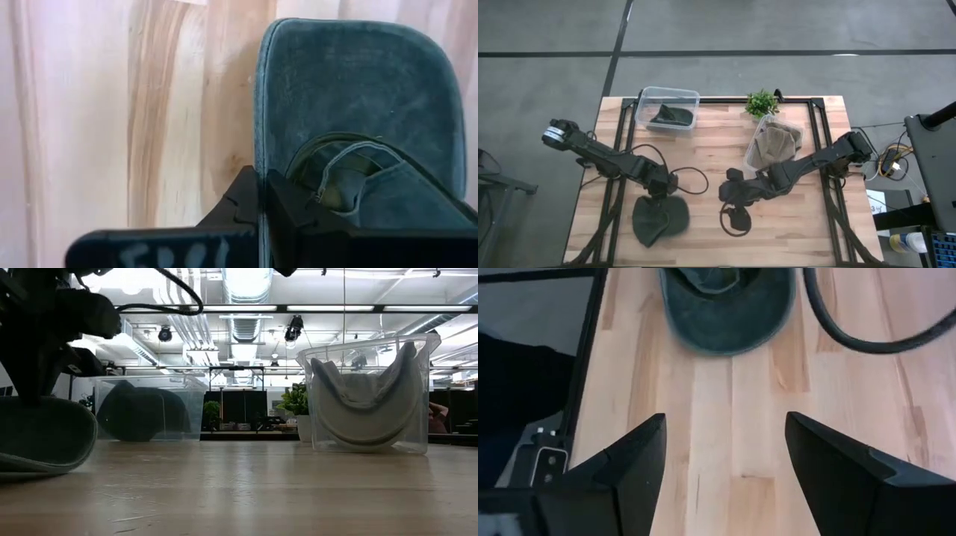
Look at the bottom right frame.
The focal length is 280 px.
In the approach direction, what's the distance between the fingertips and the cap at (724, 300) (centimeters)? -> ~26.9 cm
